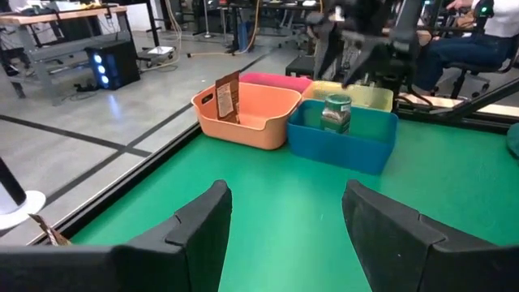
- end effector tip to the blue bin at (358, 151) distance: 38 cm
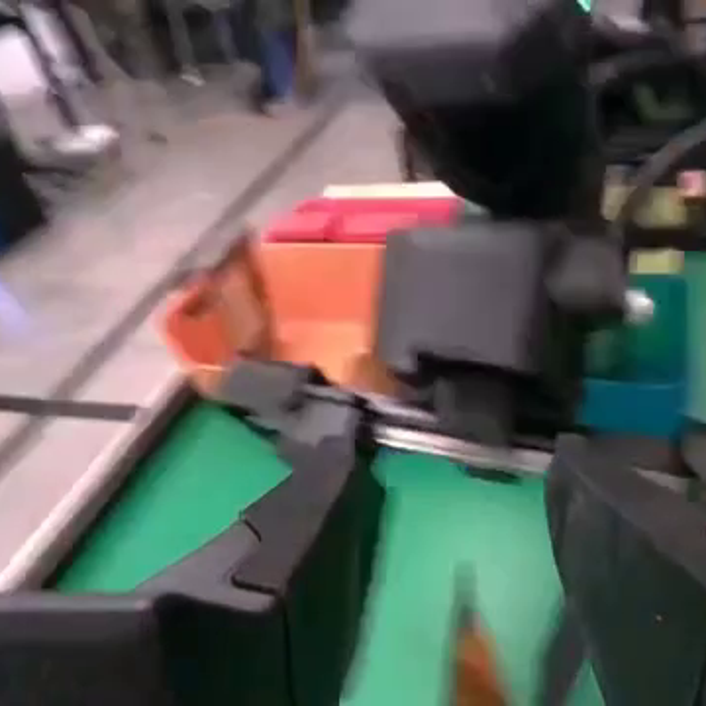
- end effector tip to the blue bin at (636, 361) distance: 42 cm
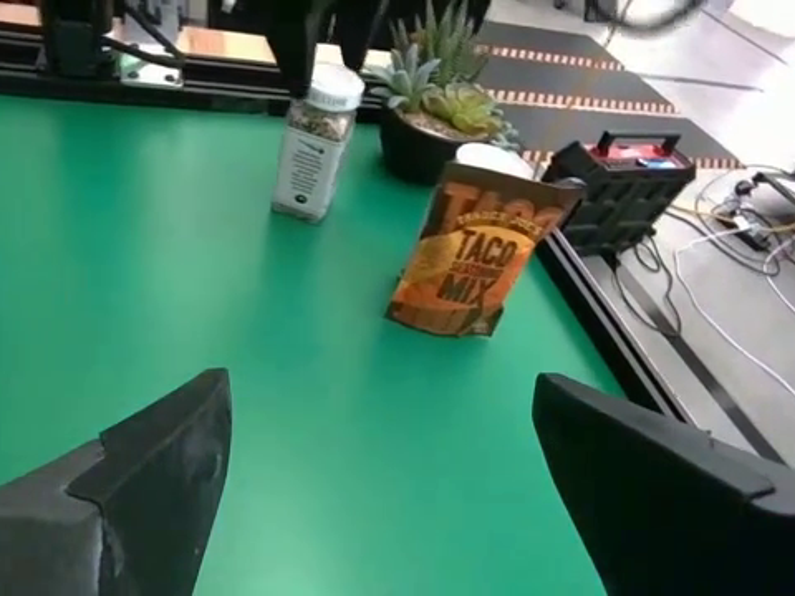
- end effector tip to the taco mix packet at (497, 209) distance: 22 cm
